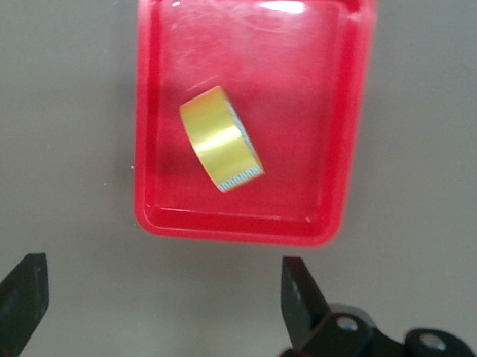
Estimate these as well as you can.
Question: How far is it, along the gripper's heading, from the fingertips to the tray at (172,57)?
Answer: 34 centimeters

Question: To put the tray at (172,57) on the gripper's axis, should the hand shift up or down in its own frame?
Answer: up

